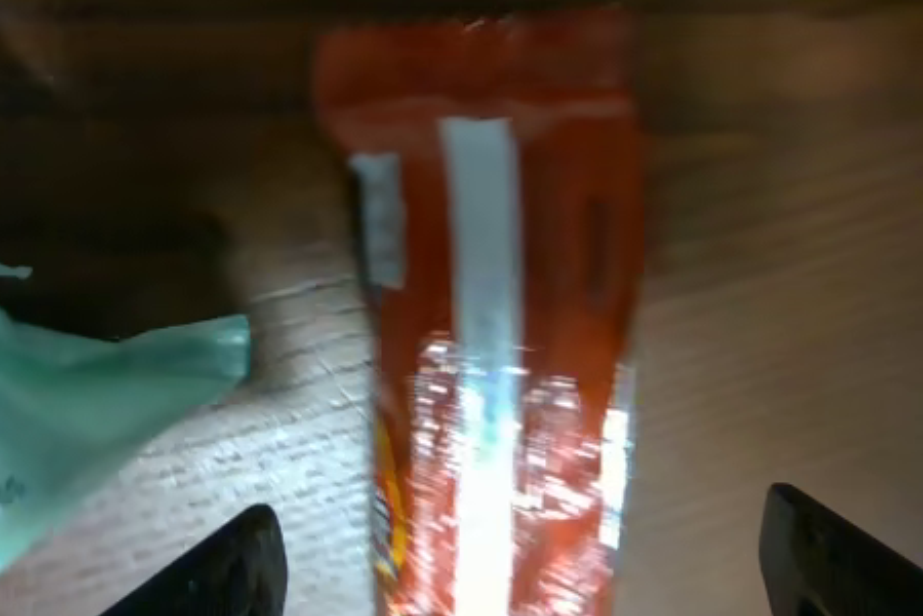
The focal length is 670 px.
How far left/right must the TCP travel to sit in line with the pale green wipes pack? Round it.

Should be 6 centimetres to the left.

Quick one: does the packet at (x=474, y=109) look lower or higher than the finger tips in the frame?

The packet at (x=474, y=109) is higher in the frame.

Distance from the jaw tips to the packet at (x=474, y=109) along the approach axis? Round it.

Something like 3 centimetres.

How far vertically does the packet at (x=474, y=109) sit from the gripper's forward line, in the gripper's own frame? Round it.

A correction of 6 centimetres up.

